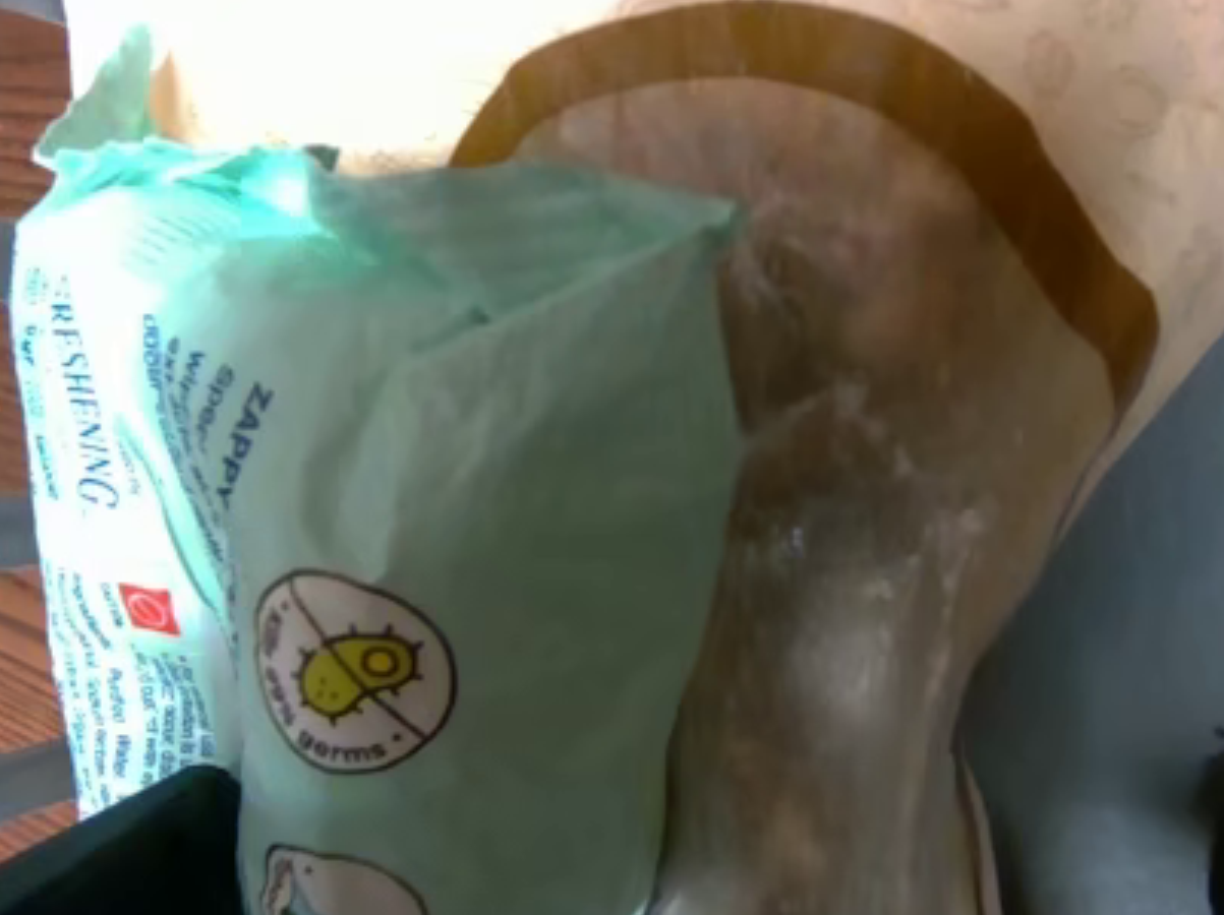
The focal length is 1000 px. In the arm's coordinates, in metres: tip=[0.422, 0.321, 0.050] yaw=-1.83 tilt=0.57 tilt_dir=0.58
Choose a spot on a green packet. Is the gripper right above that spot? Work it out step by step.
Green packet: pixel (386, 446)
Where the gripper would land: (723, 825)
Offset right in the image ≈ -0.010 m
Offset up in the image ≈ 0.038 m
Image right, in the arm's axes = (cos(yaw), sin(yaw)) = (cos(-1.83), sin(-1.83)) = (-0.256, -0.967)
Image up, in the arm's axes = (-sin(yaw), cos(yaw)) = (0.967, -0.256)
Move = offset right * image right + offset up * image up = -0.010 * (-0.256, -0.967) + 0.038 * (0.967, -0.256) = (0.039, 0.000) m
Goal = tip + move = (0.422, 0.321) + (0.039, 0.000) = (0.461, 0.321) m
Length of the move = sqrt(0.039^2 + 0.000^2) = 0.039 m
Lined up (within 0.02 m)? 0.039 >= 0.02, so no
